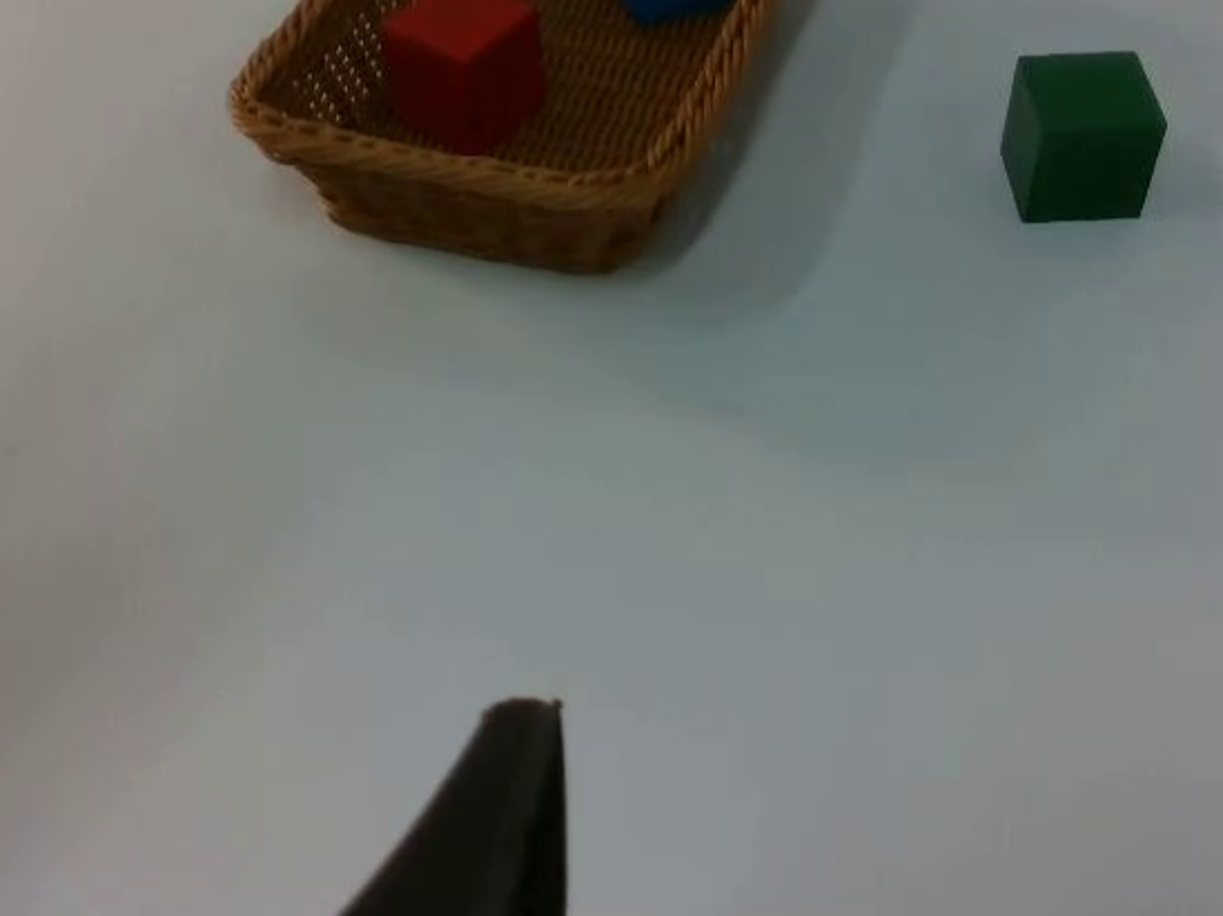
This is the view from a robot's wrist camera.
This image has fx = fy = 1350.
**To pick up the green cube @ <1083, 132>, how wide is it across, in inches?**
2.7

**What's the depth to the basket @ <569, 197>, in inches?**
19.5

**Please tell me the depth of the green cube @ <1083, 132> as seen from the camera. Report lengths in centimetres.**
53.3

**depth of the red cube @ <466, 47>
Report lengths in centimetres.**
56.6

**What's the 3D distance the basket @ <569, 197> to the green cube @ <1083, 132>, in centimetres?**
20.5

